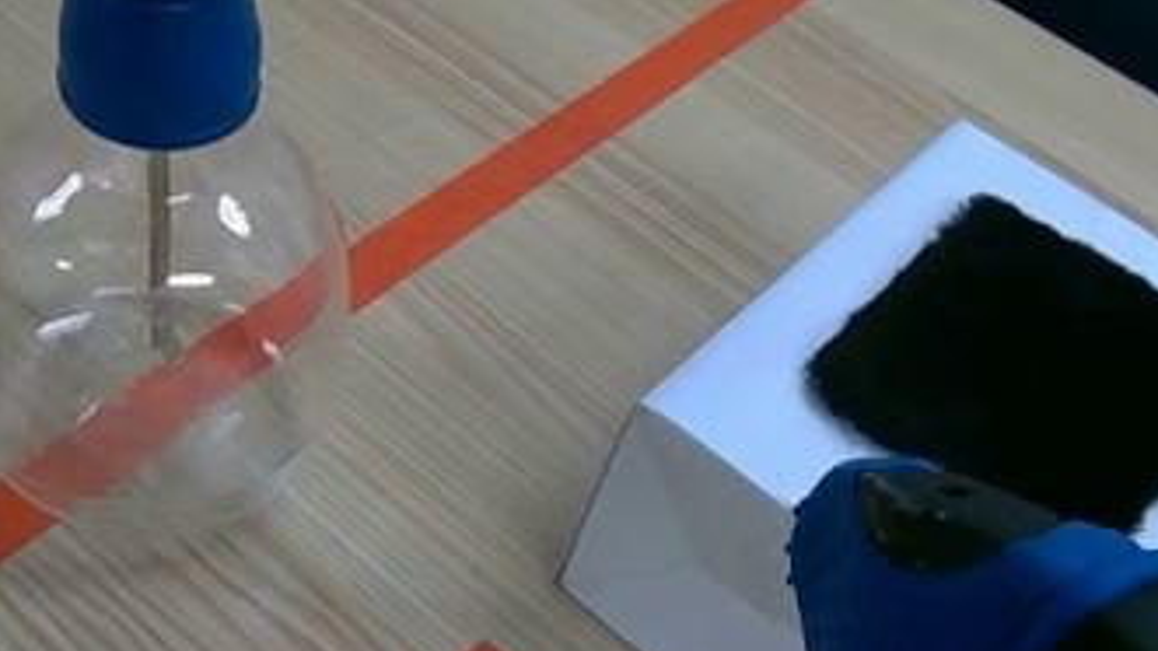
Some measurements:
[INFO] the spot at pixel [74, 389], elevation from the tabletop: 2.5 inches
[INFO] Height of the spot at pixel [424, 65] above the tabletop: 0.0 inches
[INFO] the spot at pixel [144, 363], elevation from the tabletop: 2.8 inches
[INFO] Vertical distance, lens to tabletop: 11.9 inches
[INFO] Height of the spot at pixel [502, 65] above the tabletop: 0.0 inches
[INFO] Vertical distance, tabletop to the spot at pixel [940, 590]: 8.8 inches
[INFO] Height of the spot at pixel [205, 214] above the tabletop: 3.8 inches
